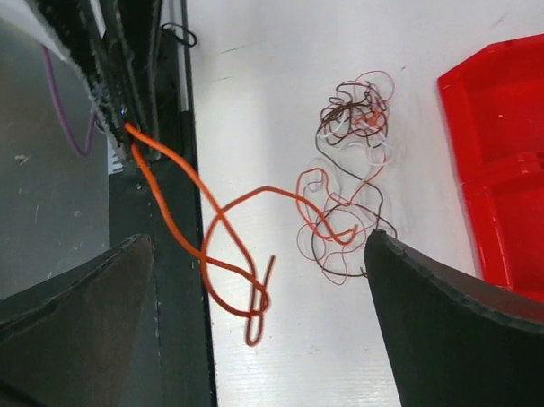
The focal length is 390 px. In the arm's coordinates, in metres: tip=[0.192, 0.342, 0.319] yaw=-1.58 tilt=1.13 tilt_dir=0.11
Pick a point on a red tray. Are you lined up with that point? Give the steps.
Red tray: pixel (541, 95)
Where the gripper would land if lowered straight down: (326, 272)
Error right in the picture ≈ 0.238 m
Error up in the picture ≈ 0.185 m
Picture right, in the arm's axes = (cos(yaw), sin(yaw)) = (cos(-1.58), sin(-1.58)) = (-0.009, -1.000)
Picture up, in the arm's axes = (-sin(yaw), cos(yaw)) = (1.000, -0.009)
Move = error right × picture right + error up × picture up = 0.238 × (-0.009, -1.000) + 0.185 × (1.000, -0.009) = (0.183, -0.240) m
Target = tip + move = (0.192, 0.342) + (0.183, -0.240) = (0.375, 0.102) m
Length of the move = √(0.183² + (-0.240)²) = 0.302 m
Lined up (within 0.02 m)? 0.302 ≥ 0.02, so no
